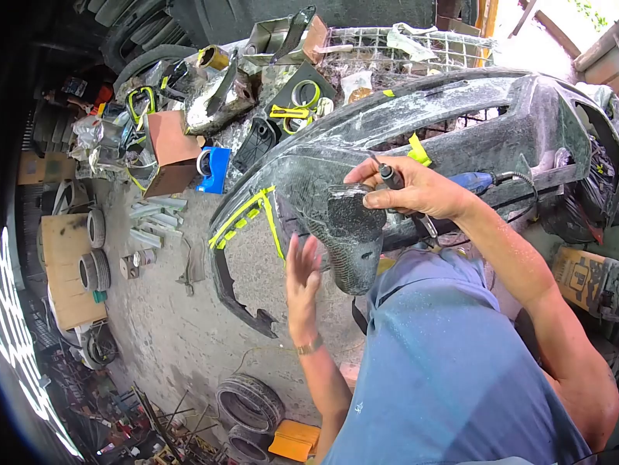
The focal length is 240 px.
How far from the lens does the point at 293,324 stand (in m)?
0.390

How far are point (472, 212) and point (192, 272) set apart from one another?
217.4cm

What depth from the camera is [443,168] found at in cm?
39.6

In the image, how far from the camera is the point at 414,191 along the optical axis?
235 millimetres

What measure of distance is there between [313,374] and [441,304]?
0.263m

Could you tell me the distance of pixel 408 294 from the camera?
0.384m

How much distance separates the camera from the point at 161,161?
62.4 centimetres

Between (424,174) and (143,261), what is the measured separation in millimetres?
2787

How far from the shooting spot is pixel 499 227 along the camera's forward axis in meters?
0.225

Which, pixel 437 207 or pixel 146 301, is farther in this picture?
pixel 146 301

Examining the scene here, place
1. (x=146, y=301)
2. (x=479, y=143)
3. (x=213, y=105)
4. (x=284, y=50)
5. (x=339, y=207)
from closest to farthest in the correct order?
(x=339, y=207), (x=479, y=143), (x=284, y=50), (x=213, y=105), (x=146, y=301)

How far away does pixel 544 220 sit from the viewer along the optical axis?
36.15 inches

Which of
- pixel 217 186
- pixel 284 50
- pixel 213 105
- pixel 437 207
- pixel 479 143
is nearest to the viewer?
pixel 437 207

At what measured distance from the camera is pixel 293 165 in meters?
0.513

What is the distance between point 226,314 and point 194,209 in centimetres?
96.9

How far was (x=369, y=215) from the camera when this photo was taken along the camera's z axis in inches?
10.83

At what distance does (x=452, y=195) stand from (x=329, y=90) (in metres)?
0.513

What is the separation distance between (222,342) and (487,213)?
2350 mm

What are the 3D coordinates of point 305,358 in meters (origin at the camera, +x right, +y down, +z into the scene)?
(-0.013, 0.232, 0.395)

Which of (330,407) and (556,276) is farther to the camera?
(556,276)

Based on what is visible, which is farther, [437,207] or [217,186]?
[217,186]

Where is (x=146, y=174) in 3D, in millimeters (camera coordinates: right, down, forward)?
(-632, -216, 733)

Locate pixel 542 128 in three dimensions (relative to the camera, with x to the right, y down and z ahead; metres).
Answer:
(0.550, -0.257, 0.318)
